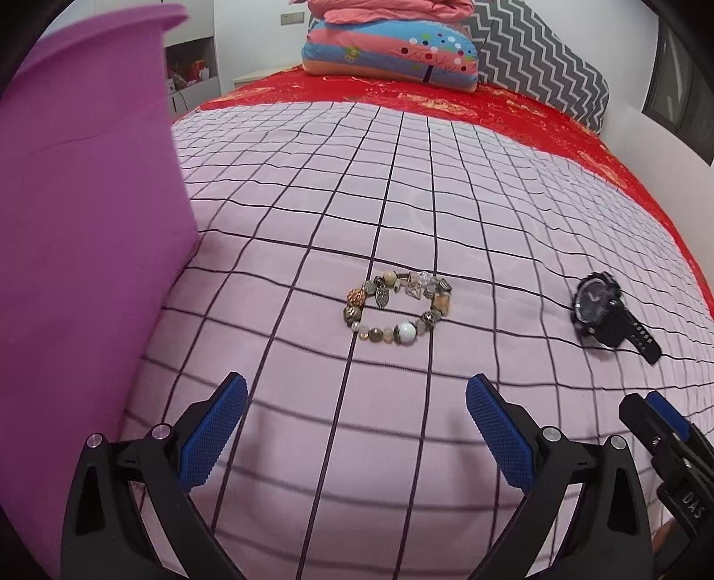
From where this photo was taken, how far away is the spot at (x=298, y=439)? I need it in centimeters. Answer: 12.4 cm
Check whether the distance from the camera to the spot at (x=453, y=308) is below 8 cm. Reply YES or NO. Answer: NO
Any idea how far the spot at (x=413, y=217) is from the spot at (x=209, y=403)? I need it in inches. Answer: 8.3 in
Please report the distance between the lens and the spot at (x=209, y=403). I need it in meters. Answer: 0.082 m
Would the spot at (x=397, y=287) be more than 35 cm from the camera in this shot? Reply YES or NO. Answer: NO
